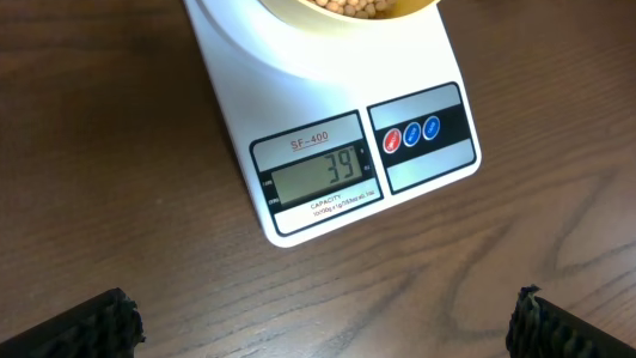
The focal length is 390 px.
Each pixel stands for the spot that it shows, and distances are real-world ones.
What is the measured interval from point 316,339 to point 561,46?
0.954 feet

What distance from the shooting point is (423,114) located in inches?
9.47

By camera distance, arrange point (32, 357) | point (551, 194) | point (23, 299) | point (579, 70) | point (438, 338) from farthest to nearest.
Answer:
point (579, 70) > point (551, 194) > point (438, 338) > point (23, 299) > point (32, 357)

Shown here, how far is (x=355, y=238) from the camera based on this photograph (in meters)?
0.242

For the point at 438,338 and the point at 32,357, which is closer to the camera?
the point at 32,357

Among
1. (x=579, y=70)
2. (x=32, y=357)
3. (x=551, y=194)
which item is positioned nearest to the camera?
(x=32, y=357)

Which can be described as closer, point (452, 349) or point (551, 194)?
point (452, 349)

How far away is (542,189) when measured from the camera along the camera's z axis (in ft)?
0.932

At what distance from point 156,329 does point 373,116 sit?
16.9cm

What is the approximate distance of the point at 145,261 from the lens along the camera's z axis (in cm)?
21.0

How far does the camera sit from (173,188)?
217 millimetres

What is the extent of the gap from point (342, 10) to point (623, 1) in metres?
0.293

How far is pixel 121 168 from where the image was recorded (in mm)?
211

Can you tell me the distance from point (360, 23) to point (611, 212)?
271 millimetres

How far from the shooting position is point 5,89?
0.201 meters

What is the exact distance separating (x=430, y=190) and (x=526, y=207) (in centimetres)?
8.0

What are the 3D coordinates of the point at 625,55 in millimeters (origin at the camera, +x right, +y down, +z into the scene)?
(263, -105, 323)

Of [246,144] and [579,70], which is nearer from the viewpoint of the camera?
[246,144]

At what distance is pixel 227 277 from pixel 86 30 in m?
0.156

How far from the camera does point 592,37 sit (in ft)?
1.032

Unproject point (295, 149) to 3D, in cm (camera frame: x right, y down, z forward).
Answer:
(-1.2, -1.7, 21.7)

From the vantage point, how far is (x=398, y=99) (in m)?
0.235

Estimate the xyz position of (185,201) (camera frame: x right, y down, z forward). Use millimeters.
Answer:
(-73, 13, 218)
